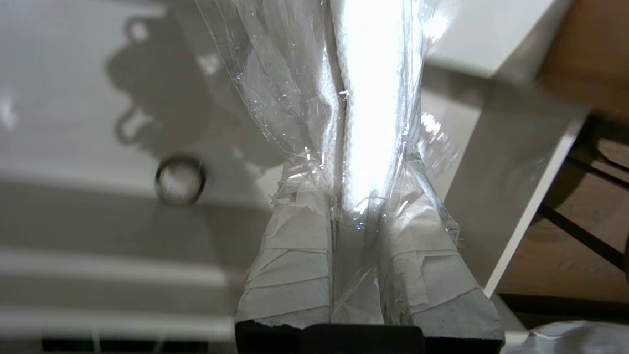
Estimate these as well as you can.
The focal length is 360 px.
estimated depth of the spot at (470, 26): 245mm
range to the spot at (3, 0): 361mm
depth at the spot at (22, 94): 396mm
